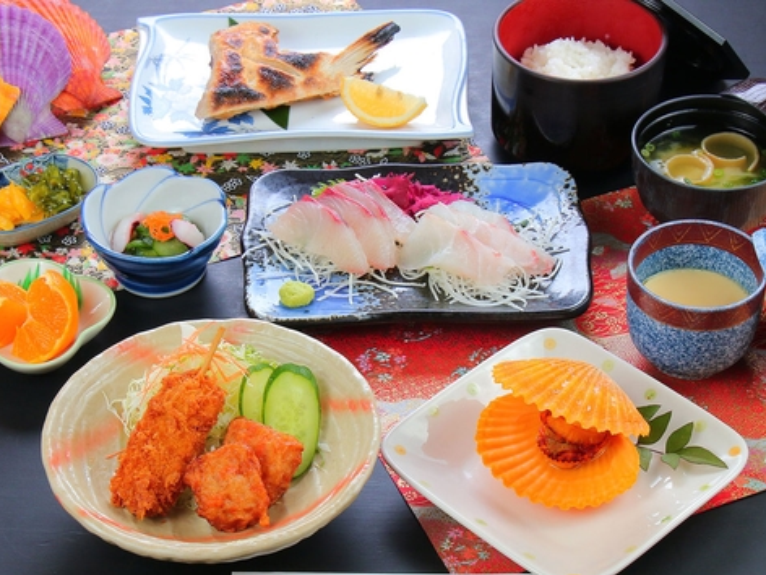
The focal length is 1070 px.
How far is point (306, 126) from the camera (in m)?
0.958
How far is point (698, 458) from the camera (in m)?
0.614
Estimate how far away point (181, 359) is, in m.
0.652
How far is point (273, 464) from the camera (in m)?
0.594
